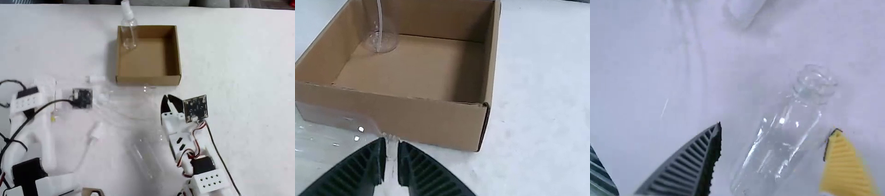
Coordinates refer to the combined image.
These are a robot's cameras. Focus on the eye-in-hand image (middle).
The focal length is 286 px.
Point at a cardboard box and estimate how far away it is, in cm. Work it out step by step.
Position in the image: (385, 112)
Edge pixels: (299, 58), (493, 76)
Apparent size = sqrt((493 - 299)^2 + (76 - 58)^2) = 195 px
True size: about 16.9 cm
Depth = focal length * true size / apparent size = 286 * 16.9 / 195 = 24.8 cm
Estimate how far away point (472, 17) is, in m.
0.342
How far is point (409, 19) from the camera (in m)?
0.364
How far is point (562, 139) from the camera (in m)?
0.262
